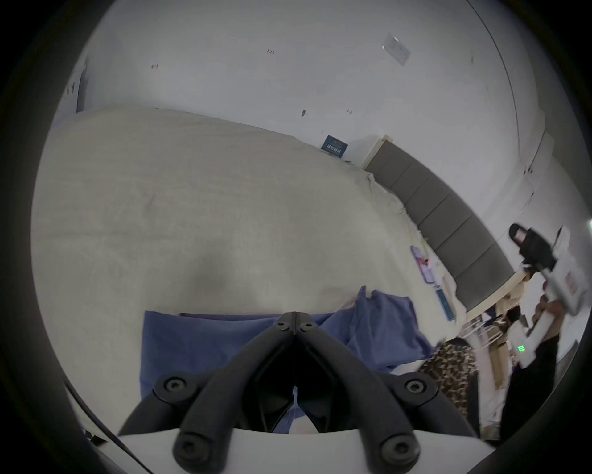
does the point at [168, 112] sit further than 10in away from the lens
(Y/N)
Y
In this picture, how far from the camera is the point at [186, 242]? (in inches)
approximately 9.0in
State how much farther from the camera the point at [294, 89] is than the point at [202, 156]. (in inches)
approximately 14.9in
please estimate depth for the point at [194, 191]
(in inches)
approximately 11.8in
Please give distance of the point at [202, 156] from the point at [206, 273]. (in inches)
approximately 13.5in
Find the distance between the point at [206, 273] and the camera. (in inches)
approximately 8.6in
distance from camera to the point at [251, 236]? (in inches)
approximately 11.7in
